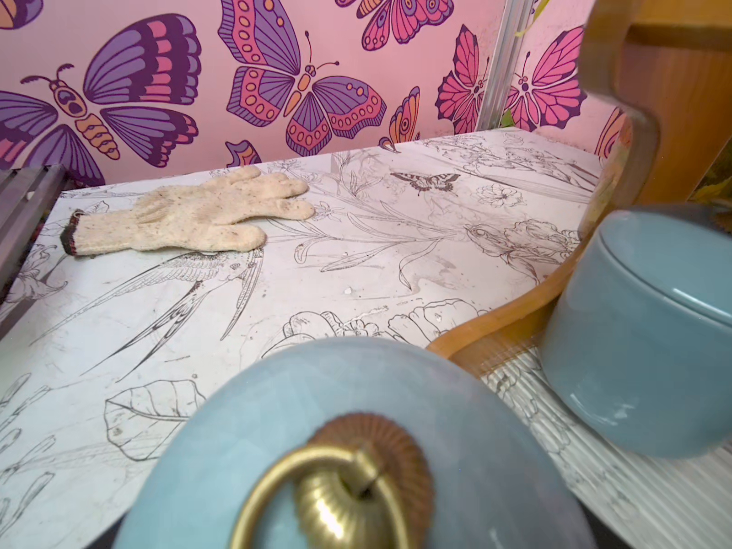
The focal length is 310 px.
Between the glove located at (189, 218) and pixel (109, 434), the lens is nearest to pixel (109, 434).
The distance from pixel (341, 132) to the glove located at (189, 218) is 13.3 inches.
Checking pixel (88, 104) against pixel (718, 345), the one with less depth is pixel (718, 345).
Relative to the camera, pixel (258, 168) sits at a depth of 15.3 inches.
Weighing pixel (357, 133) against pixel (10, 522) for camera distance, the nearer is pixel (10, 522).
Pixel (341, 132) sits 21.0 inches from the camera.
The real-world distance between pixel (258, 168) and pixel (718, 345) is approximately 16.1 inches.
